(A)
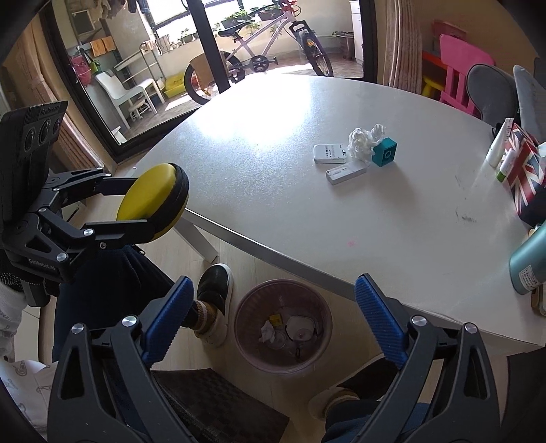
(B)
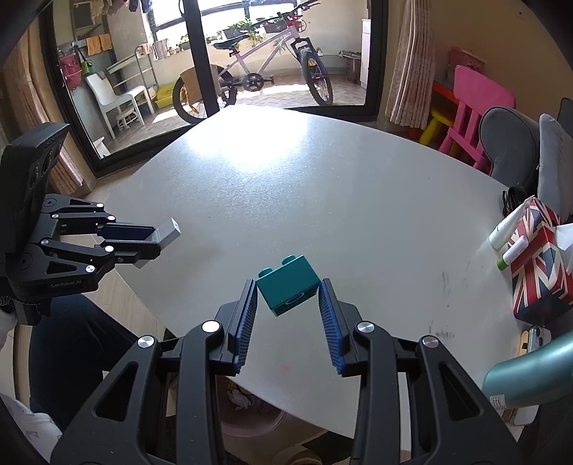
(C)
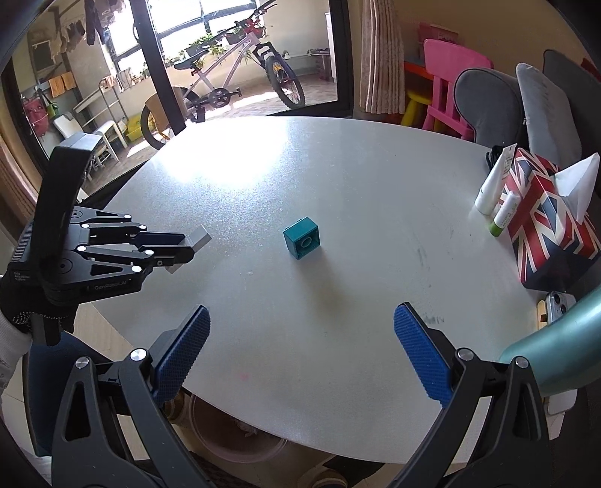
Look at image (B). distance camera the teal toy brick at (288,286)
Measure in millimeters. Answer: The camera's distance to the teal toy brick at (288,286) comes out to 115 mm.
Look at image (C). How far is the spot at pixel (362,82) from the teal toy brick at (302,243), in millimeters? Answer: Measured point to point, the spot at pixel (362,82) and the teal toy brick at (302,243) are 1341 mm apart.
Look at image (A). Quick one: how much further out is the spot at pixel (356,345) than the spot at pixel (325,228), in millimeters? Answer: The spot at pixel (356,345) sits deeper in the scene than the spot at pixel (325,228), by 270 mm.
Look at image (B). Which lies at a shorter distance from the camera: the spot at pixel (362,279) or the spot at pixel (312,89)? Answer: From the camera's viewpoint, the closer of the spot at pixel (362,279) and the spot at pixel (312,89) is the spot at pixel (362,279).
